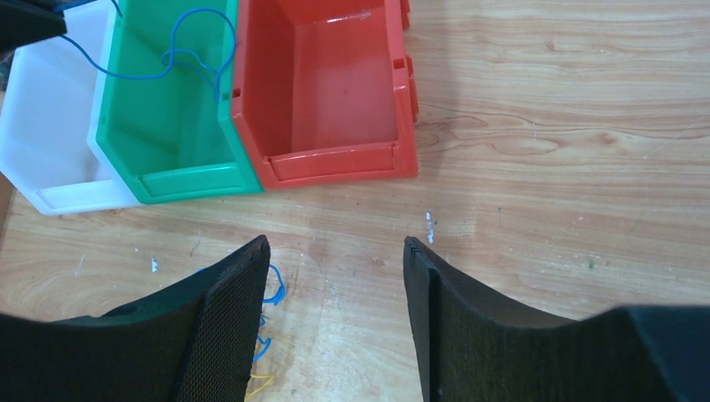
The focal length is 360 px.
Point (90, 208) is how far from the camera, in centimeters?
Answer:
33.1 cm
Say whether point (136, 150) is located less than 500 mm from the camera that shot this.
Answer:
yes
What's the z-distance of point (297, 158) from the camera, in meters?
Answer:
0.261 m
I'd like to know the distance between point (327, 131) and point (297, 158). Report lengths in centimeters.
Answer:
5.9 cm
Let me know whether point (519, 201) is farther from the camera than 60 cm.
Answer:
no
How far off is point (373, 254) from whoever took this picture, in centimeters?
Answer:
27.6 cm
